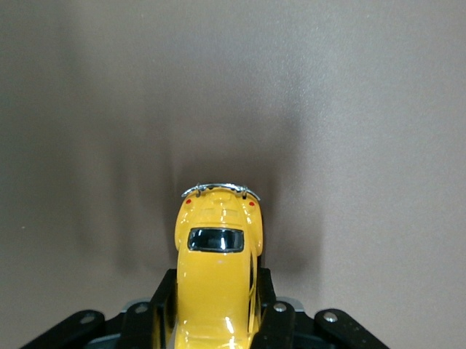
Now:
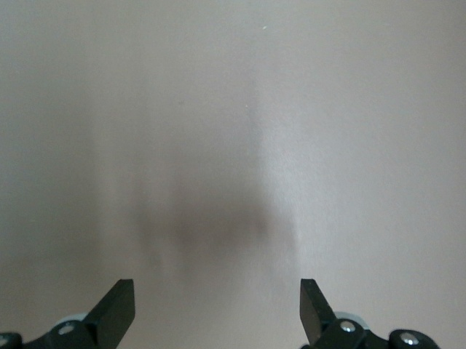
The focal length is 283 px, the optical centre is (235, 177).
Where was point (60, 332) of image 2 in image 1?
on the gripper
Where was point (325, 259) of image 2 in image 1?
out of view
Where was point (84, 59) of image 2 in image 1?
out of view
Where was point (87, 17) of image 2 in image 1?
out of view
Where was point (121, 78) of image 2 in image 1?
out of view
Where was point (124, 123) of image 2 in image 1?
out of view
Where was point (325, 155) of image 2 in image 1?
out of view
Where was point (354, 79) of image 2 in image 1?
out of view
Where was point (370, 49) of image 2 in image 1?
out of view
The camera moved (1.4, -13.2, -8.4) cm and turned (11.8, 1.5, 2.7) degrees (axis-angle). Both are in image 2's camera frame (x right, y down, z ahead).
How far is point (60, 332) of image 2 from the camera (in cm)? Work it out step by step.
Same point in image 1: it moves with the camera, so can't triangulate
Depth by eye ≈ 10.1 cm
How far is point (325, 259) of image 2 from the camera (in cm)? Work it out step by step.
Same point in image 1: out of view, so can't triangulate
Depth by eye ≈ 22.5 cm
